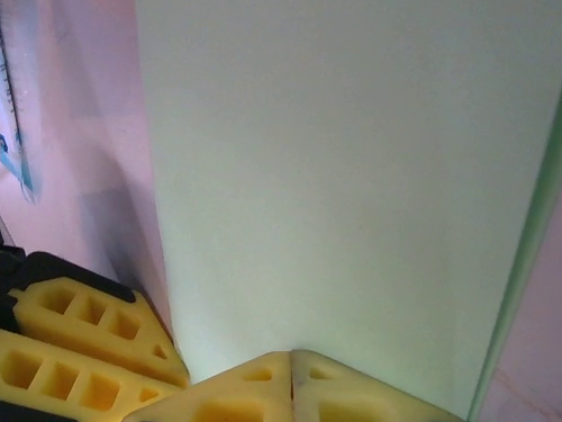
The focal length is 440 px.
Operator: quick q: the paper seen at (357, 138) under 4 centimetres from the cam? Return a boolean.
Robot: false
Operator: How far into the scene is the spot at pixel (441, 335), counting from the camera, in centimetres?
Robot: 6.5 centimetres
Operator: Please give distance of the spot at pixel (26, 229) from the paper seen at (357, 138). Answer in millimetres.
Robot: 421 millimetres
